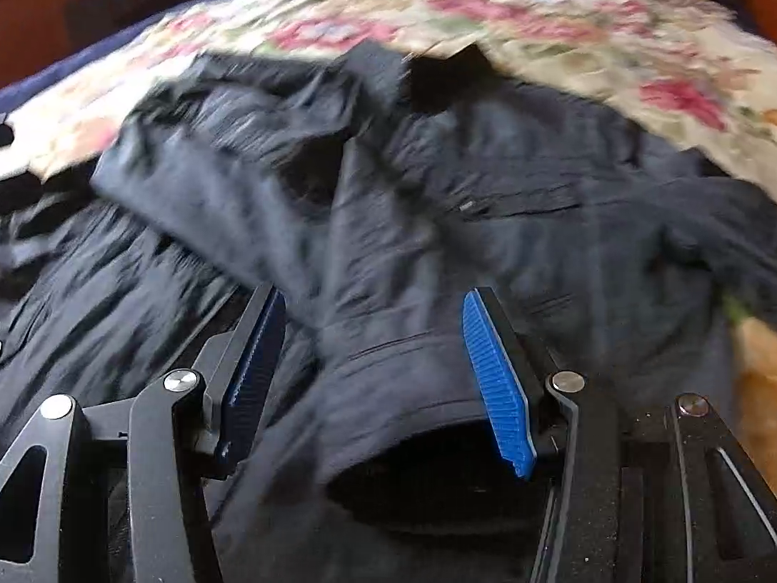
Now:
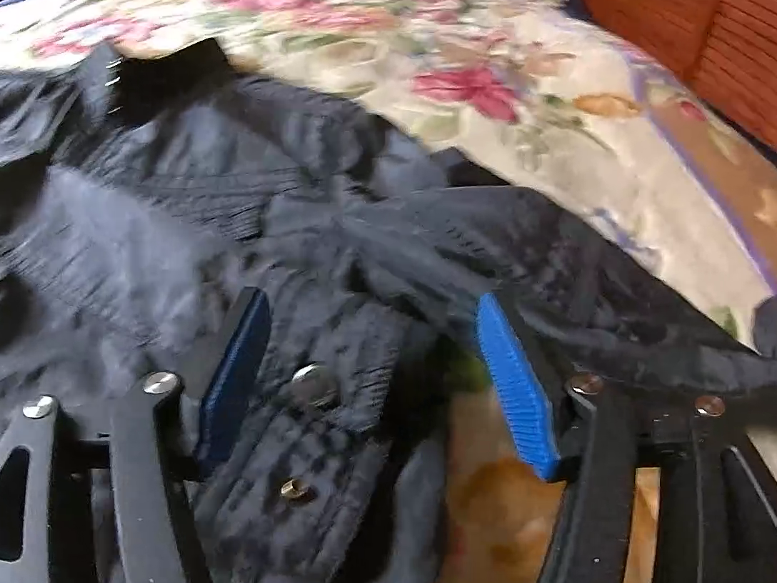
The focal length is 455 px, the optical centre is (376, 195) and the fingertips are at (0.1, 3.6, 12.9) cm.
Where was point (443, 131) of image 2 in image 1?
[677, 135]
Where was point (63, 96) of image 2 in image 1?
[347, 83]
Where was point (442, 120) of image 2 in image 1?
[672, 125]
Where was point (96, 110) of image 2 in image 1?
[385, 98]
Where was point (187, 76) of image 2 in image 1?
[467, 76]
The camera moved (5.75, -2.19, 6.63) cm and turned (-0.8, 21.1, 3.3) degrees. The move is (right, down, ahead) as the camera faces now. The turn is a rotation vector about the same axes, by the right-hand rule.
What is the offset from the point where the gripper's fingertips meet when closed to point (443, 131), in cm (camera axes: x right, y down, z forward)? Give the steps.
Match in image 1: (677, 135)
Lens distortion: too large to triangulate
Depth ≈ 30.8 cm
Right of the camera ≈ 4.7 cm
Down from the camera ≈ -4.4 cm
Offset = (right, down, depth) − fingertips = (4.7, -4.4, 30.8) − (0.1, 3.6, 12.9) = (4.6, -8.0, 17.9) cm
Between the fingers? no
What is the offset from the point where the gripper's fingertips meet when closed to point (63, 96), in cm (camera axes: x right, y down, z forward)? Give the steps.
Match in image 1: (347, 83)
Lens distortion: too large to triangulate
Depth ≈ 25.1 cm
Right of the camera ≈ -21.4 cm
Down from the camera ≈ -6.8 cm
Offset = (right, down, depth) − fingertips = (-21.4, -6.8, 25.1) − (0.1, 3.6, 12.9) = (-21.5, -10.4, 12.2) cm
Between the fingers? no
